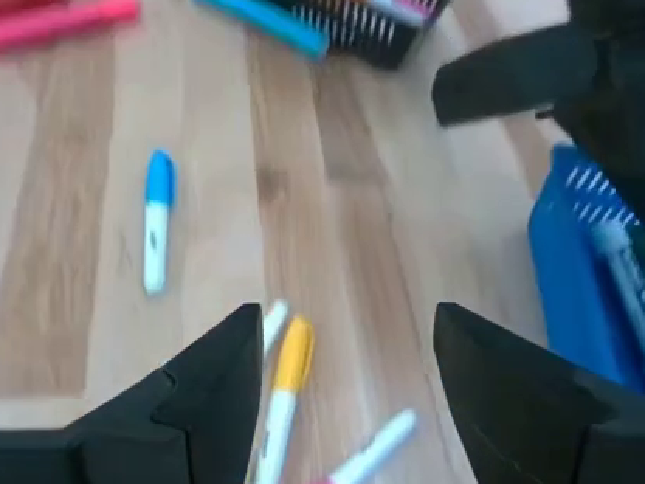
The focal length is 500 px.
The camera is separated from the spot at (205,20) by 14.5 in.
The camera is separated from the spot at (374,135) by 13.1 in.
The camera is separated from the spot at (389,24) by 13.1 in.
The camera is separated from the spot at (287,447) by 8.9 in.
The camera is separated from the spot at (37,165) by 11.2 in.
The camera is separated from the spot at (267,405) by 9.2 in.
